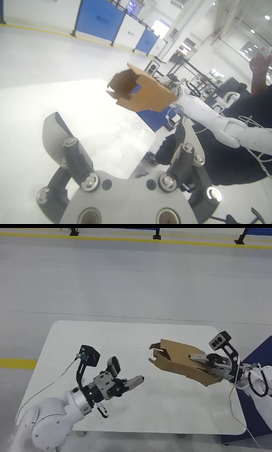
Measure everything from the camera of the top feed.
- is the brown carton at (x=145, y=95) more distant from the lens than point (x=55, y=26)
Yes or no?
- no
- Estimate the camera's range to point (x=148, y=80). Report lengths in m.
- 0.194 metres
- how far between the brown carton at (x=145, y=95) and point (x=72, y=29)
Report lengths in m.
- 3.525 metres
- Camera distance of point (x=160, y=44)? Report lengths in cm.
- 543.7 centimetres
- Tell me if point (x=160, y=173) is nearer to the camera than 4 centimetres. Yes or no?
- no
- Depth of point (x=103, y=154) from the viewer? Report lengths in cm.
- 42.8 centimetres
